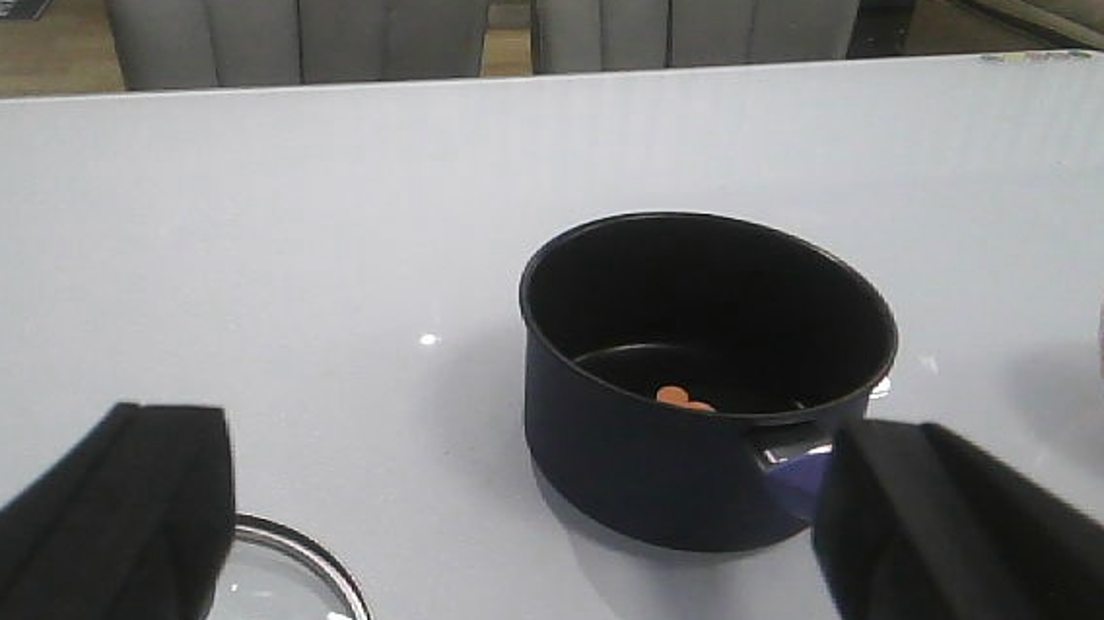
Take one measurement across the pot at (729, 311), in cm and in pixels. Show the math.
True size ≈ 16.9 cm
Opposite edges: (604, 524), (755, 223)
Size in pixels = √((755 − 604)² + (524 − 223)²) = 337 px
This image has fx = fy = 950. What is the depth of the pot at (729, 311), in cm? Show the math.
Depth = focal length × true size ÷ size in pixels = 950 × 16.9 ÷ 337 = 47.6 cm
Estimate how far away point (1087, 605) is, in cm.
7.1
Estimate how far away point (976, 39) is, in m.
1.722
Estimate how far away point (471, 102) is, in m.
0.871
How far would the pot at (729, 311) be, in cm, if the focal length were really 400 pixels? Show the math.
Depth = focal length × true size ÷ size in pixels = 400 × 16.9 ÷ 337 = 20.1 cm
